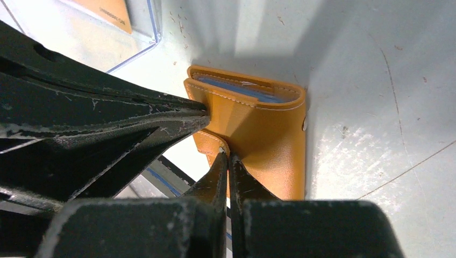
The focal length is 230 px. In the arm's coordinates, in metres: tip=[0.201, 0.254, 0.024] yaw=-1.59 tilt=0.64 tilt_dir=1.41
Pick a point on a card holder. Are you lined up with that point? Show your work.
Card holder: pixel (255, 105)
Spot straight below the gripper: (243, 141)
Error right in the image ≈ 0.014 m
Error up in the image ≈ 0.049 m
Image right, in the arm's axes = (cos(yaw), sin(yaw)) = (cos(-1.59), sin(-1.59)) = (-0.019, -1.000)
Image up, in the arm's axes = (-sin(yaw), cos(yaw)) = (1.000, -0.019)
Move = error right * image right + error up * image up = 0.014 * (-0.019, -1.000) + 0.049 * (1.000, -0.019) = (0.049, -0.015) m
New position = tip + move = (0.201, 0.254) + (0.049, -0.015) = (0.250, 0.239) m
Distance to move = sqrt(0.049^2 + (-0.015)^2) = 0.051 m
Lined up (within 0.02 m)? 0.051 >= 0.02, so no
